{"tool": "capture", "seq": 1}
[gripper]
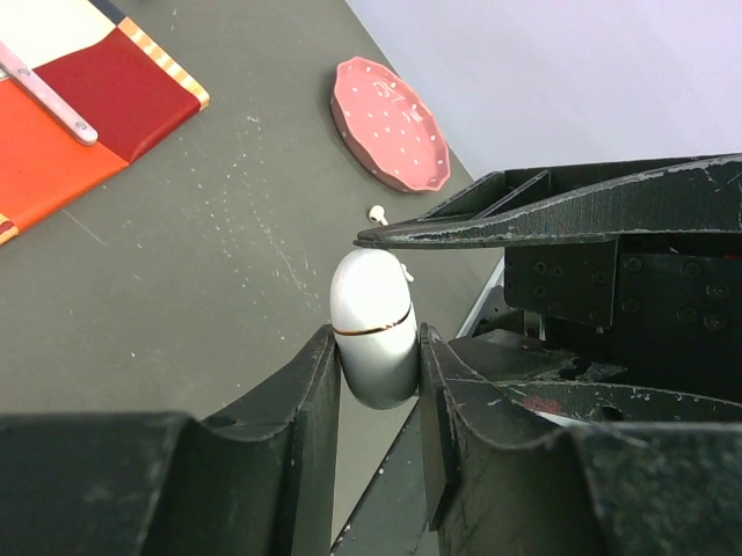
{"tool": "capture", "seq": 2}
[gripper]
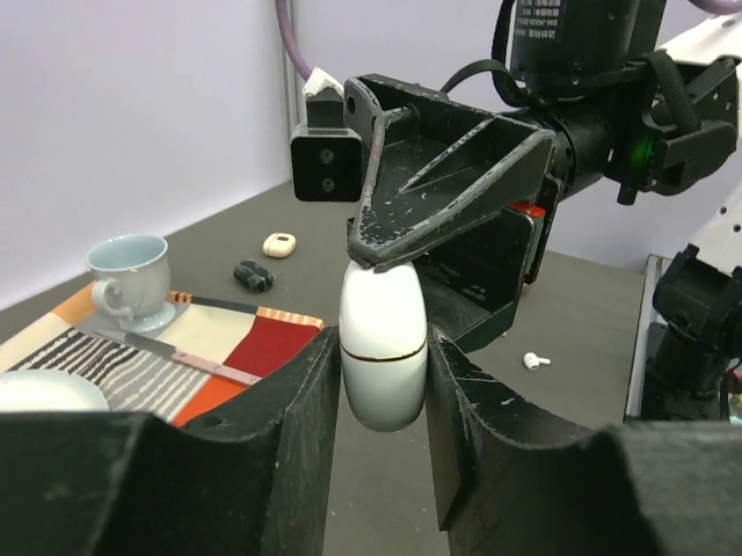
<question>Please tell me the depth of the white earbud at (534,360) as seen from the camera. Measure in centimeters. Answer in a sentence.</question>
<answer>In camera coordinates, the white earbud at (534,360) has a depth of 51 cm.</answer>
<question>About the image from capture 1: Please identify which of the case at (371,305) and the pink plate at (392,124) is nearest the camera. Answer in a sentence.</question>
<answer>Of the case at (371,305) and the pink plate at (392,124), the shallower in depth is the case.</answer>
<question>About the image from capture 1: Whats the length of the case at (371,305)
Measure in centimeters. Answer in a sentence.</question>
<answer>The longest visible dimension of the case at (371,305) is 5 cm.</answer>
